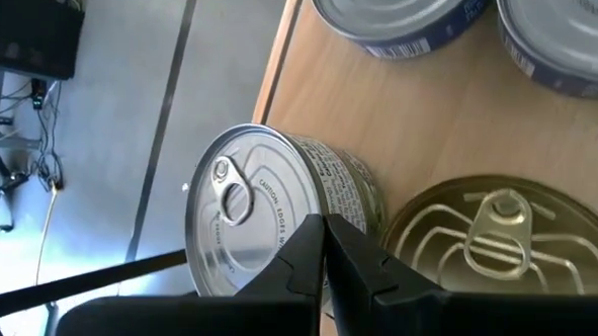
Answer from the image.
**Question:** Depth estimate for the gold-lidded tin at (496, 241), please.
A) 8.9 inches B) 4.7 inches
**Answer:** B)

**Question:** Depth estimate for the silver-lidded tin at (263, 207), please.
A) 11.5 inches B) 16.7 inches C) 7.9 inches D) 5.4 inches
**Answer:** D)

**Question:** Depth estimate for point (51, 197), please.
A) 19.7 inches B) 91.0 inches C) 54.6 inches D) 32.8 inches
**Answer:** B)

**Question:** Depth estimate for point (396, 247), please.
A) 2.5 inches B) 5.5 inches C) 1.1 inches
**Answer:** B)

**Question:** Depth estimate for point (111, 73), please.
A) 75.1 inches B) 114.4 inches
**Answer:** A)

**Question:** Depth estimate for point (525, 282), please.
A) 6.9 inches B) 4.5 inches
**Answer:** B)

